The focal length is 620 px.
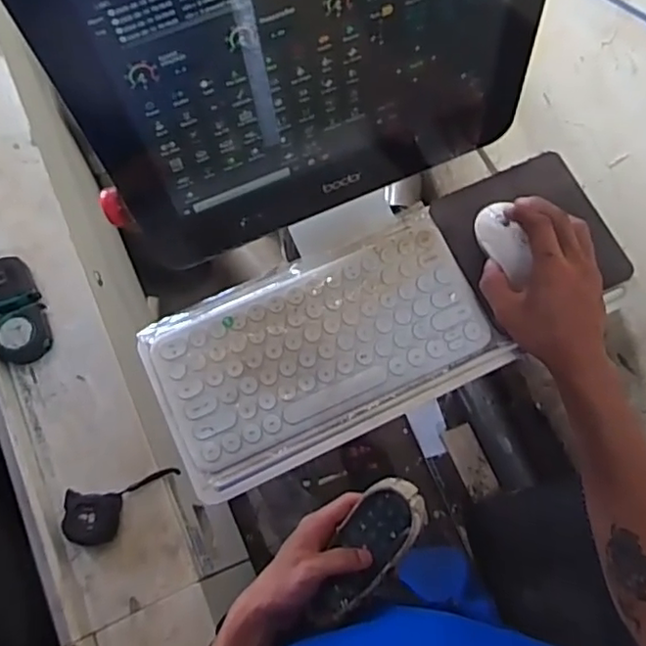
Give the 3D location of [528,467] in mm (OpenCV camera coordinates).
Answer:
(502, 353, 1507)

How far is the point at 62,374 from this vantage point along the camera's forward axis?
0.900 meters

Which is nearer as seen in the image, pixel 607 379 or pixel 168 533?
pixel 607 379

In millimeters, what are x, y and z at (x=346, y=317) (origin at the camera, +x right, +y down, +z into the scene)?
(22, -5, 556)

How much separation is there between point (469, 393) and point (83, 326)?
3.263 feet

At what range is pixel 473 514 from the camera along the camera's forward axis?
1539mm

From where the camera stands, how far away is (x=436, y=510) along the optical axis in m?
1.584

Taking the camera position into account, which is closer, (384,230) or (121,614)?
(384,230)

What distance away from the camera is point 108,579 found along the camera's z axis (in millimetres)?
811

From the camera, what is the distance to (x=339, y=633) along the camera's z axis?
54.3 centimetres

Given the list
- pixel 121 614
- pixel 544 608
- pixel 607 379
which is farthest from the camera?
pixel 544 608

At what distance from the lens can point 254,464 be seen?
532 mm

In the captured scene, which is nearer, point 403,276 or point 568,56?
point 403,276

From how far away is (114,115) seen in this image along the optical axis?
1.223ft

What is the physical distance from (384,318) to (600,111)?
1.940 ft

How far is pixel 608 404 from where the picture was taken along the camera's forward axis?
50.5cm

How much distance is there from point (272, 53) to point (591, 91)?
703 mm

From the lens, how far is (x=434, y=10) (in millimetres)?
404

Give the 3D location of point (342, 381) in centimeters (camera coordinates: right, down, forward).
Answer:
(1.7, 5.1, 54.1)

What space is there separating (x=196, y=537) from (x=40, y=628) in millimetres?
226

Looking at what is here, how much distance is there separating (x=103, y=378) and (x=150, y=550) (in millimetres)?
249

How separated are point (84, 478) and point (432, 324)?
0.554m

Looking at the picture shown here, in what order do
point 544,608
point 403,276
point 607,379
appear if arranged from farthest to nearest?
1. point 544,608
2. point 403,276
3. point 607,379
